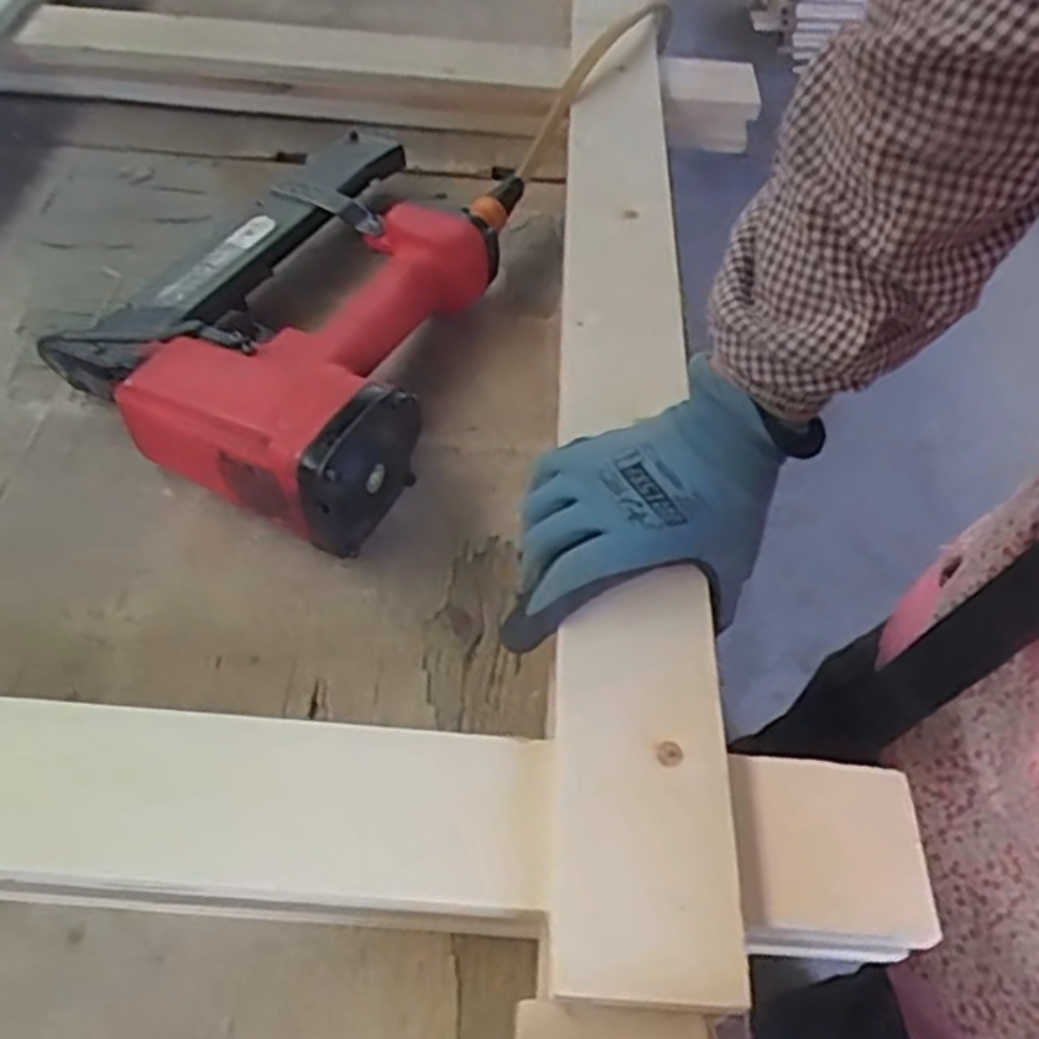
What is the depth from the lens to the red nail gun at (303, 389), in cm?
56.9
